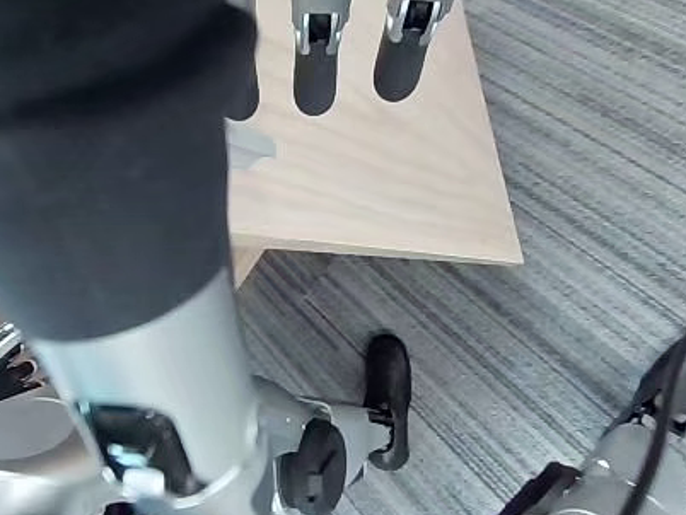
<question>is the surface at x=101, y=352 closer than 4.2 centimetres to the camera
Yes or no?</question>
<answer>No.</answer>
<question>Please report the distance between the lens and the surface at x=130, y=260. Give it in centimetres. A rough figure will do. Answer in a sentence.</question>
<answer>From the viewpoint of this photo, the surface at x=130, y=260 is 8 centimetres away.</answer>
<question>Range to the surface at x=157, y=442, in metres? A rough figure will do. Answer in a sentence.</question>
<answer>In camera coordinates, the surface at x=157, y=442 has a depth of 0.13 metres.</answer>
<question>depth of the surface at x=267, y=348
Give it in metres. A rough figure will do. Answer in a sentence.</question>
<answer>The estimated depth of the surface at x=267, y=348 from the camera is 0.93 metres.</answer>
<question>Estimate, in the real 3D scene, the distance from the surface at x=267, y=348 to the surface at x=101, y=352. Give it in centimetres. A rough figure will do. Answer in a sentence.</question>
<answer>The segment joining the surface at x=267, y=348 and the surface at x=101, y=352 has a length of 84 centimetres.</answer>
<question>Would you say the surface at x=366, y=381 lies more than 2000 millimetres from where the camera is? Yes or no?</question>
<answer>No.</answer>
